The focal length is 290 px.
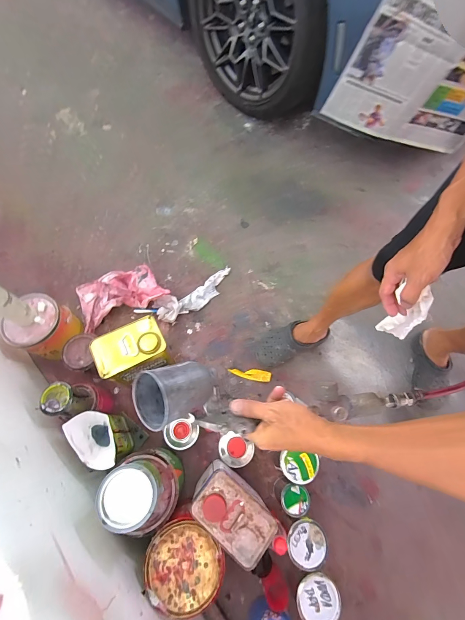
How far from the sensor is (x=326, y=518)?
0.828 meters

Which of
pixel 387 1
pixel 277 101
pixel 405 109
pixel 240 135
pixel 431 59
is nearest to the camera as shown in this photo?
pixel 387 1

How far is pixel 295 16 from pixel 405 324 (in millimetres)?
1100

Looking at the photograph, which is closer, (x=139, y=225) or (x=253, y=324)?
(x=253, y=324)

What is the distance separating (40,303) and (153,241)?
0.461 metres

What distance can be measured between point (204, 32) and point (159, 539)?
1.817 m

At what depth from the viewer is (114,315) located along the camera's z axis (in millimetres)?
1002

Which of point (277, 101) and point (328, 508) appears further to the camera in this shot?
point (277, 101)

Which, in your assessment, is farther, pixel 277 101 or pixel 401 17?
pixel 277 101

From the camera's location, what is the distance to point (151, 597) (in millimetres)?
578

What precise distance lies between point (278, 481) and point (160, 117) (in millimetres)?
1673

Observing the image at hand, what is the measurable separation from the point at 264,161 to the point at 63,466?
1.371 metres

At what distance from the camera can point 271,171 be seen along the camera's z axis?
4.314ft

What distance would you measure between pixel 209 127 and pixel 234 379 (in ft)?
3.983

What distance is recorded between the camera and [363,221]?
123.1cm

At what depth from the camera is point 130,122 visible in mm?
1426

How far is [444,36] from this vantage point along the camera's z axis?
86.1 cm

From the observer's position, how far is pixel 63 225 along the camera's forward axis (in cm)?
115.5

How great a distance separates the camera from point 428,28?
2.759 ft

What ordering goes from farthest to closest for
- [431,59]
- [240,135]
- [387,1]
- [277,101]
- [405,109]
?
1. [240,135]
2. [277,101]
3. [405,109]
4. [431,59]
5. [387,1]

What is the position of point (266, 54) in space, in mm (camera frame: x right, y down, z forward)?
(139, -1036, 1158)

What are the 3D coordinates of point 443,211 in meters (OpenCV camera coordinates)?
(0.299, -0.139, 0.404)

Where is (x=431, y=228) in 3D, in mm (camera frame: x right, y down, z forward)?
(290, -119, 416)
